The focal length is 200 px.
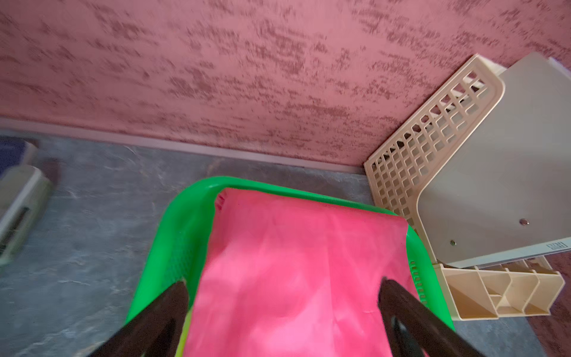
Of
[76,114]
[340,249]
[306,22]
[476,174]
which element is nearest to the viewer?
[340,249]

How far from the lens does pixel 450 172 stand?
1.070 feet

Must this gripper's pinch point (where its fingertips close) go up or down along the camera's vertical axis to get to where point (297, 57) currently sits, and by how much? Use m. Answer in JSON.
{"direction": "up", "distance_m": 0.214}

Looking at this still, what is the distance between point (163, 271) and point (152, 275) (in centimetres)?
1.1

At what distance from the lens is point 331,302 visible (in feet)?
0.66

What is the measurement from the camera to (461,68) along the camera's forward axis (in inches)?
12.70

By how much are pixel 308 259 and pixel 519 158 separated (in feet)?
1.00

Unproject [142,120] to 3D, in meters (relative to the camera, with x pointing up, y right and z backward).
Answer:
(0.095, -0.253, -0.358)

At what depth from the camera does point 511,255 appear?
267mm

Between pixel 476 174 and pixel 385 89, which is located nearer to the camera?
pixel 476 174

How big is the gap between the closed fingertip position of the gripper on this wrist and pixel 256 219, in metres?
0.13

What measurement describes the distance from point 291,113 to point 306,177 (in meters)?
0.14

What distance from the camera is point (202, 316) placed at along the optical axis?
0.18 m

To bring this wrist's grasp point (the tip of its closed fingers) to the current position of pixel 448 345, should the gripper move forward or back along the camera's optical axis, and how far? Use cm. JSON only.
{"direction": "back", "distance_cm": 3.7}

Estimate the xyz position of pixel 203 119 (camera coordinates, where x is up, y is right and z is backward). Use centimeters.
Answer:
(9.9, -14.7, -36.8)

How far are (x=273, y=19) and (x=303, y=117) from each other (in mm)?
165

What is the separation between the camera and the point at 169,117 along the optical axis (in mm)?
358

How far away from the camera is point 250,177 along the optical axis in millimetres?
395

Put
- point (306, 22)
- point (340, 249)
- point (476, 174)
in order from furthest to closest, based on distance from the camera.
1. point (476, 174)
2. point (306, 22)
3. point (340, 249)

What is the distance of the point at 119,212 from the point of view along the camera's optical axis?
0.957 feet

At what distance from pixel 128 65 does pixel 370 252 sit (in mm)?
399

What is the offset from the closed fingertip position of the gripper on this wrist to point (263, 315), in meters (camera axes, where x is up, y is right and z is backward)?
(-0.068, -0.019, -0.087)

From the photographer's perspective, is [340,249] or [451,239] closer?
[340,249]

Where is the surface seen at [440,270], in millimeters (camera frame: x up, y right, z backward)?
(-136, 241, -308)

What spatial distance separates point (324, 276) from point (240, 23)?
29.8 centimetres

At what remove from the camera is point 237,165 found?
39.9 cm

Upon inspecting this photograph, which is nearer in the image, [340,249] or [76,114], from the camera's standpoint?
[340,249]
